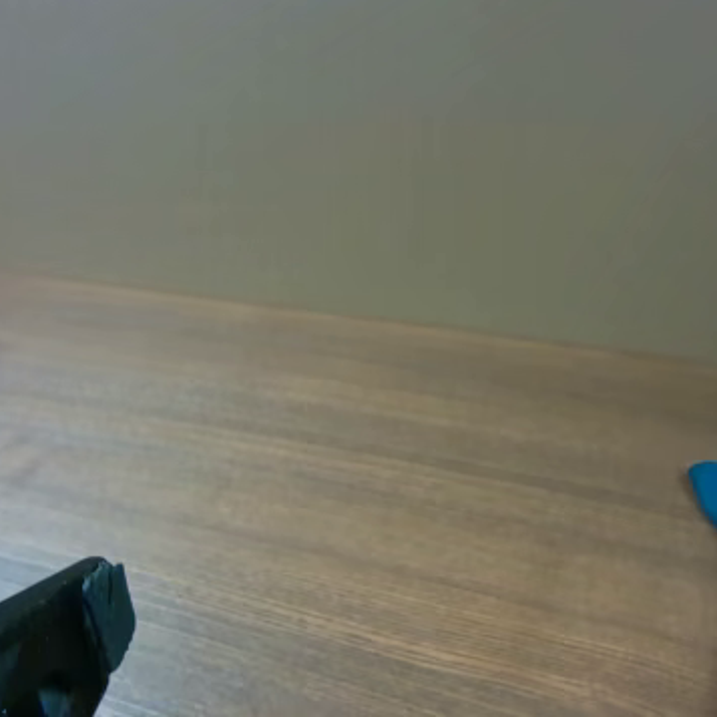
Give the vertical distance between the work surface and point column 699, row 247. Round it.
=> 0.11 m.
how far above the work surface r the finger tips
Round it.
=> 0.19 m.
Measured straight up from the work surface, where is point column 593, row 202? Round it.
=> 0.14 m.
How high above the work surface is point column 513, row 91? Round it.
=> 0.22 m.
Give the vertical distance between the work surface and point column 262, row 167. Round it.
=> 0.15 m.
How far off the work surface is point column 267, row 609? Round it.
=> 0.00 m.
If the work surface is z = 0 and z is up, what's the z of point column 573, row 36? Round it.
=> 0.26 m.
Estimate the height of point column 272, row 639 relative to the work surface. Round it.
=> 0.00 m.
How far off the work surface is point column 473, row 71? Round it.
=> 0.24 m.
